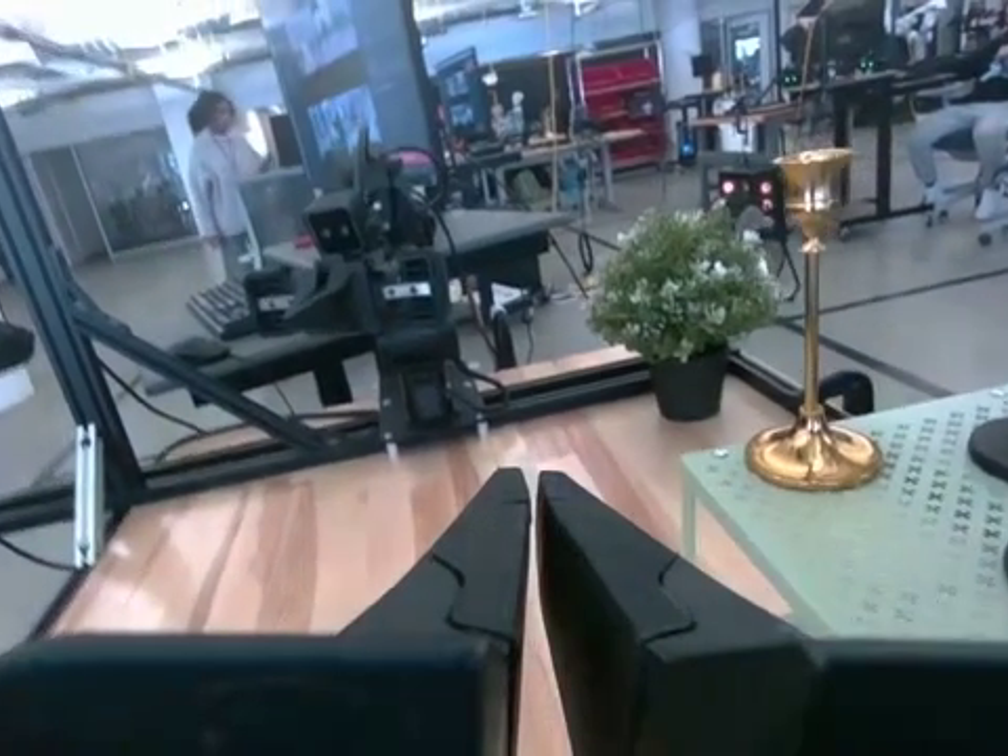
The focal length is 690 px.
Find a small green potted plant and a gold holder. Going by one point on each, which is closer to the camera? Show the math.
Small green potted plant: pixel (687, 297), depth ≈ 61.8 cm
Gold holder: pixel (809, 454), depth ≈ 34.3 cm
Depths: 34.3 < 61.8
Closer: gold holder
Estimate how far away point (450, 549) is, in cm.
7.7
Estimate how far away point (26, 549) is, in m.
0.72
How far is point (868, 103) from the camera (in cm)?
402.8
